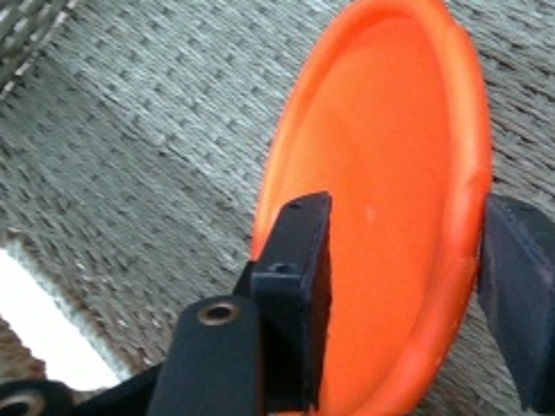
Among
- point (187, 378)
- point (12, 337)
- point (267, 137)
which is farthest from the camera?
point (267, 137)

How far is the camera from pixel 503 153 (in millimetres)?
199

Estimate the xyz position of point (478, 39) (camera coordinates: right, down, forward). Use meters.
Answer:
(0.092, -0.078, 0.214)

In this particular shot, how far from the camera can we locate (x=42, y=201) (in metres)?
0.271

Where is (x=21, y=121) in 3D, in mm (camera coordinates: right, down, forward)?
(-150, -52, 321)

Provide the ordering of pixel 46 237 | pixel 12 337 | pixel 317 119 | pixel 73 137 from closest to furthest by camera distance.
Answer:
pixel 12 337, pixel 317 119, pixel 46 237, pixel 73 137

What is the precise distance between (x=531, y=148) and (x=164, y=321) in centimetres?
17.4

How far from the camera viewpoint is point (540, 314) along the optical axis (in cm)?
6.8

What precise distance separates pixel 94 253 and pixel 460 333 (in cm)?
17.0

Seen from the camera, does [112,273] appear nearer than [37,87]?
Yes

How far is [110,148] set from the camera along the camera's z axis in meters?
0.290

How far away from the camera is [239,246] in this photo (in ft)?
0.798

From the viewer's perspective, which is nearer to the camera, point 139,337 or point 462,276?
point 462,276

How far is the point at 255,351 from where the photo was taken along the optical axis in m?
0.063

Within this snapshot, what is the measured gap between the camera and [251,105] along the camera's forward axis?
0.845ft

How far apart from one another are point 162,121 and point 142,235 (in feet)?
0.204

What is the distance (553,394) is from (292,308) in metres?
0.041

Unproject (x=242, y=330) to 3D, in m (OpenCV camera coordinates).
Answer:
(-0.004, 0.016, 0.067)

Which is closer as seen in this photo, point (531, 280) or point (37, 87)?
point (531, 280)

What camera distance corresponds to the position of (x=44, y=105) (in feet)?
1.040

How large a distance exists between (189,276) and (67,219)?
70 millimetres

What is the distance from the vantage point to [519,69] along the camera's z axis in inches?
7.98

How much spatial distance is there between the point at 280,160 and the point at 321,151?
24mm
